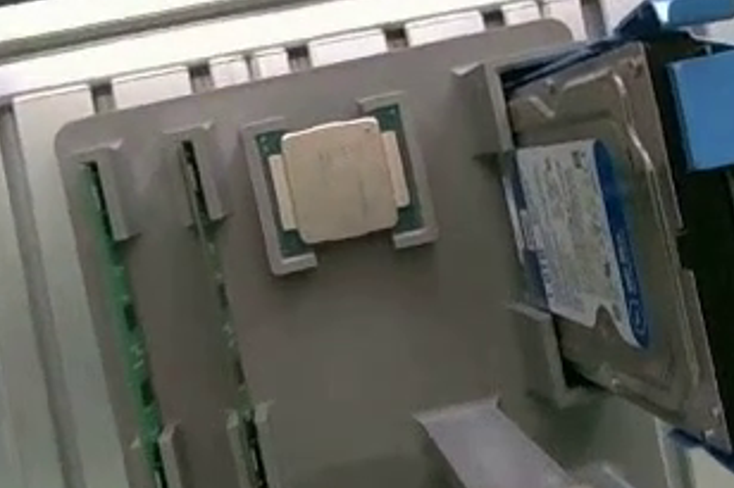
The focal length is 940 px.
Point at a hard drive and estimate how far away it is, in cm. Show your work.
Position in the image: (635, 184)
Opposite edges: (617, 41), (680, 428)
Apparent size = sqrt((680 - 617)^2 + (428 - 41)^2) = 392 px
Actual size: about 10.2 cm
Depth = focal length * actual size / apparent size = 940 * 10.2 / 392 = 24.5 cm
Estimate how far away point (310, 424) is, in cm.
36.6
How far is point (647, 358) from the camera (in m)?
0.256
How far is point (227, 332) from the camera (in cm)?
36.4
